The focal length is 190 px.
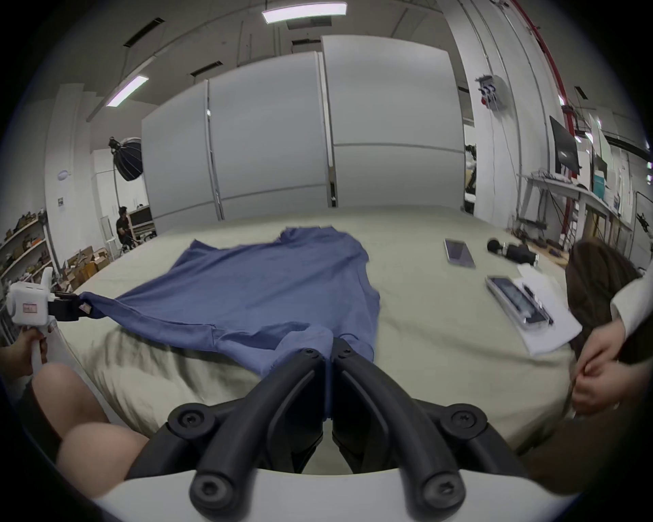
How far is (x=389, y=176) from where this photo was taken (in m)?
1.402

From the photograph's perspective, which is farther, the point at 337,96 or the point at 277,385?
the point at 337,96

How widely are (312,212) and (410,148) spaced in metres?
1.036

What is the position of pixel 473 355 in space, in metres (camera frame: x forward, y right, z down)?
(0.190, 0.196, 0.125)

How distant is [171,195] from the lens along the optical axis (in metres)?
1.463

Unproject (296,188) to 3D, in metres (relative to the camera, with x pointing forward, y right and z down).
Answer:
(1.474, -0.240, -0.585)

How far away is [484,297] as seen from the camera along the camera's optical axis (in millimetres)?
286

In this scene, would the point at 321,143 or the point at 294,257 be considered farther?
the point at 321,143

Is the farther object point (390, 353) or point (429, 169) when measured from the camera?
point (429, 169)

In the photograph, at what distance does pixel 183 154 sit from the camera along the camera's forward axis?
1303mm

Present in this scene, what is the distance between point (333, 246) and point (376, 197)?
3.744 feet

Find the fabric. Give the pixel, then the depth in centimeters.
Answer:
(268,282), 36.6 centimeters

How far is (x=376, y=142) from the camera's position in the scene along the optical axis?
1.289m

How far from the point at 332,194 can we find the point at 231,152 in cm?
93.5

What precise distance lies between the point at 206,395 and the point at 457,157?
6.646 ft

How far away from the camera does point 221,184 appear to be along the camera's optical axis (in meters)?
1.447

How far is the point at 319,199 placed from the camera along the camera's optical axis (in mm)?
1511

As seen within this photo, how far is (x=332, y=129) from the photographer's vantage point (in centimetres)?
125.8
